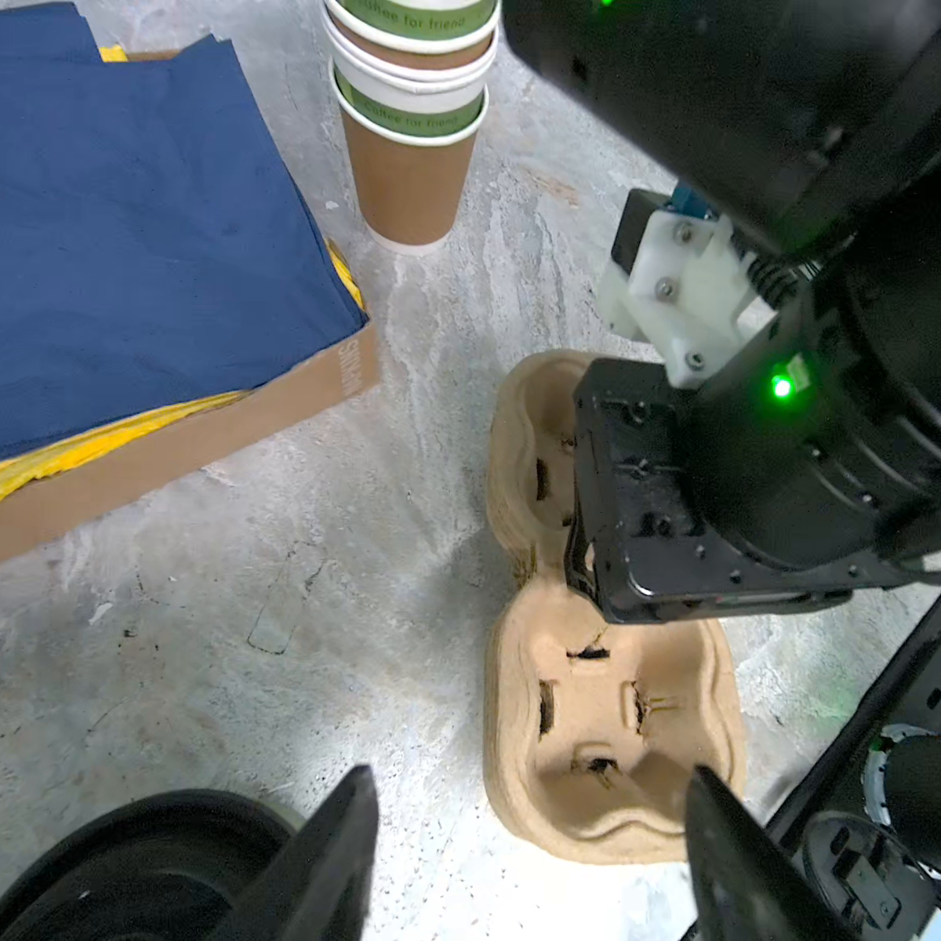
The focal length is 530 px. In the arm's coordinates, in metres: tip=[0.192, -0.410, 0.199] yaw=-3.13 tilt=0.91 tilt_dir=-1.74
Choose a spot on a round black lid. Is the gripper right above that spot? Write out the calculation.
Round black lid: pixel (139, 871)
Where the gripper would land: (442, 758)
Error right in the picture: about -0.082 m
Error up in the picture: about -0.020 m
Picture right, in the arm's axes = (cos(yaw), sin(yaw)) = (cos(-3.13), sin(-3.13)) = (-1.000, -0.012)
Picture up, in the arm's axes = (-sin(yaw), cos(yaw)) = (0.012, -1.000)
Move = error right * picture right + error up * picture up = -0.082 * (-1.000, -0.012) + (-0.020) * (0.012, -1.000) = (0.082, 0.021) m
Target = tip + move = (0.192, -0.410) + (0.082, 0.021) = (0.274, -0.389) m
Length of the move = sqrt(0.082^2 + 0.021^2) = 0.085 m
Lined up (within 0.02 m)? 0.085 >= 0.02, so no
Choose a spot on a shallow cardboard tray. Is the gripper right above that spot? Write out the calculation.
Shallow cardboard tray: pixel (156, 455)
Where the gripper would land: (442, 758)
Error right in the picture: about -0.144 m
Error up in the picture: about 0.123 m
Picture right, in the arm's axes = (cos(yaw), sin(yaw)) = (cos(-3.13), sin(-3.13)) = (-1.000, -0.012)
Picture up, in the arm's axes = (-sin(yaw), cos(yaw)) = (0.012, -1.000)
Move = error right * picture right + error up * picture up = -0.144 * (-1.000, -0.012) + 0.123 * (0.012, -1.000) = (0.145, -0.121) m
Target = tip + move = (0.192, -0.410) + (0.145, -0.121) = (0.337, -0.531) m
Length of the move = sqrt(0.145^2 + (-0.121)^2) = 0.189 m
Lined up (within 0.02 m)? 0.189 >= 0.02, so no
